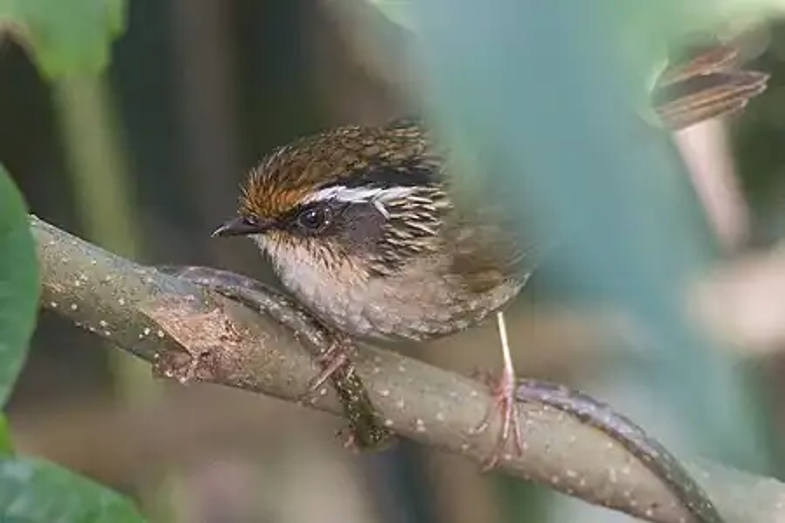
The distance between the lens and the small brown bird near <414, 224> is 40.9cm.
The z-distance from the camera to the surface at <335, 271> is 40.2cm.
From where the picture was taken, the surface at <517, 112> is about 18.3cm away.
The depth of the surface at <534, 40> is 18.3cm.
Relative to the camera, the surface at <585, 6> sits at a depth of 18.5cm.
Between the small brown bird near <414, 224> and the surface at <335, 271>, the distance is 1.9cm.
The estimated distance from the surface at <517, 112> to the surface at <585, 6> is 1.2cm.
